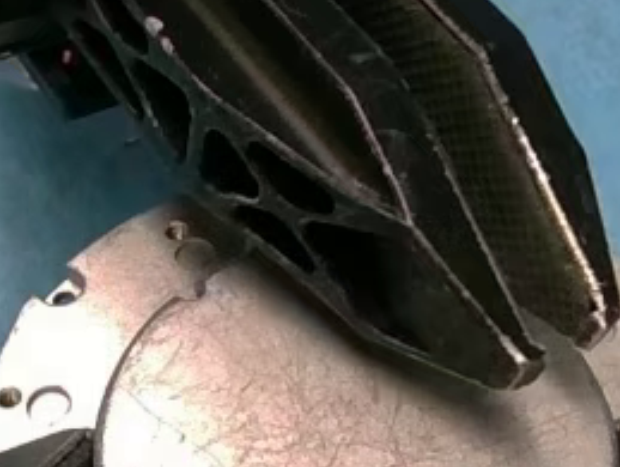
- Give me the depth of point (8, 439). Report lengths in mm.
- Roughly 97 millimeters
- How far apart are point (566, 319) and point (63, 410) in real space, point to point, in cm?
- Roughly 5.3 centimeters
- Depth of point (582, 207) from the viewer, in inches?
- Roughly 3.7 inches
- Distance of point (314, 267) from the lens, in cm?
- Roughly 10.0 centimeters
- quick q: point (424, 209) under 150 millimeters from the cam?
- Yep
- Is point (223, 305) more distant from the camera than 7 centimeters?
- Yep
